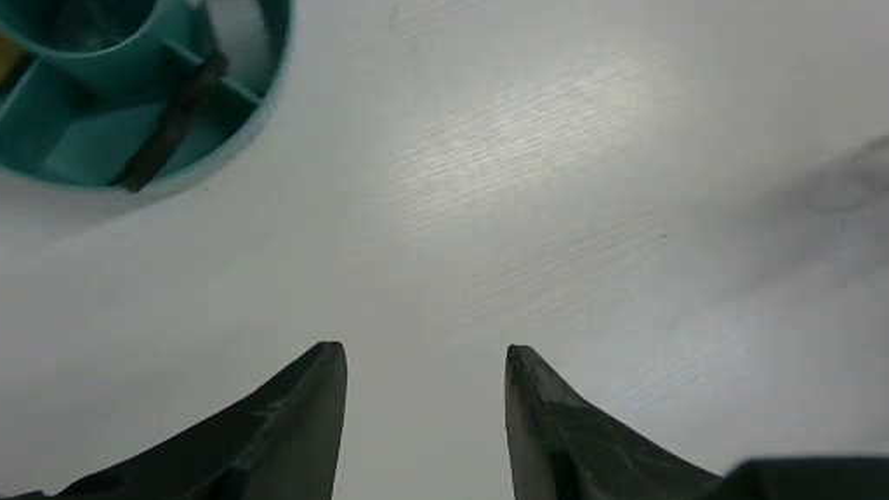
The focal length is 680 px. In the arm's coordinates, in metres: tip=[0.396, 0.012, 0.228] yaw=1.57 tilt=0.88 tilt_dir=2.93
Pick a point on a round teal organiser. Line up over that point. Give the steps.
Round teal organiser: pixel (75, 118)
Going straight down, the gripper lands at: (338, 303)
Error right in the image ~ -0.121 m
Error up in the image ~ 0.088 m
Image right, in the arm's axes = (cos(yaw), sin(yaw)) = (cos(1.57), sin(1.57)) = (0.001, 1.000)
Image up, in the arm's axes = (-sin(yaw), cos(yaw)) = (-1.000, 0.001)
Move = error right * image right + error up * image up = -0.121 * (0.001, 1.000) + 0.088 * (-1.000, 0.001) = (-0.088, -0.121) m
Goal = tip + move = (0.396, 0.012) + (-0.088, -0.121) = (0.308, -0.109) m
Distance to move = sqrt((-0.088)**2 + (-0.121)**2) = 0.150 m
Lined up to begin with (within 0.02 m)? 0.150 >= 0.02, so no
